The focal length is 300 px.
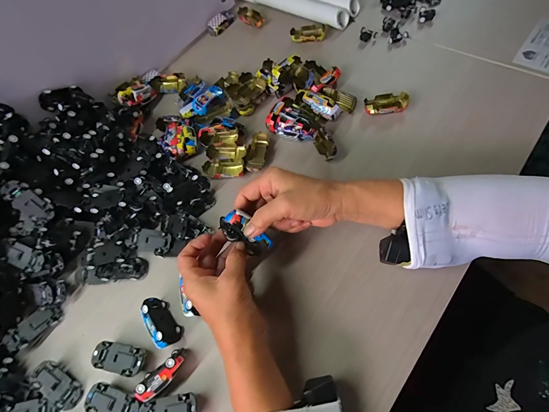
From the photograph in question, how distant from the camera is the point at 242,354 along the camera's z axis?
0.903 ft

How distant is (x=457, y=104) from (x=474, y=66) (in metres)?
0.063

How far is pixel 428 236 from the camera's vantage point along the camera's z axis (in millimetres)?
311

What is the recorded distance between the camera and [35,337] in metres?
0.369

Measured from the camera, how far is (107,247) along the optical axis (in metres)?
0.408

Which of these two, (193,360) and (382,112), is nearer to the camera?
(193,360)

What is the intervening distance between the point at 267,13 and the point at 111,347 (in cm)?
60.8

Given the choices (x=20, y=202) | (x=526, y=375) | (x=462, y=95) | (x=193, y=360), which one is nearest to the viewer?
(x=526, y=375)

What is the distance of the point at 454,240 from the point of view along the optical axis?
31.4 centimetres

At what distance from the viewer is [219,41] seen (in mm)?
587

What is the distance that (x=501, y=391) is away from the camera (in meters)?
0.226

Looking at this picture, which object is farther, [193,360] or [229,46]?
[229,46]

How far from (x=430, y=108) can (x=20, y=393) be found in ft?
2.168

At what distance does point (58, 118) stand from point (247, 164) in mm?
297

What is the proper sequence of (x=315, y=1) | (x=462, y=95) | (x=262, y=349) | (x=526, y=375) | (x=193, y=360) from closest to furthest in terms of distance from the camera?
1. (x=526, y=375)
2. (x=262, y=349)
3. (x=193, y=360)
4. (x=462, y=95)
5. (x=315, y=1)

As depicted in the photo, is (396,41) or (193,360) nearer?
(193,360)

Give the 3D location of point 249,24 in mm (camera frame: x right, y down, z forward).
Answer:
(-48, -355, 582)

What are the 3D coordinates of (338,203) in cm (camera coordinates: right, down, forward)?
(6.8, -0.3, 31.6)

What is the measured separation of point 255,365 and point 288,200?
15.8 centimetres

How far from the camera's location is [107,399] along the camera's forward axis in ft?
1.038

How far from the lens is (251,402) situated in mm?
261

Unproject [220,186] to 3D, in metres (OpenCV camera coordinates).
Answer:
(-0.080, -0.029, 0.440)

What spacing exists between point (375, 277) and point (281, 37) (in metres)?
0.453
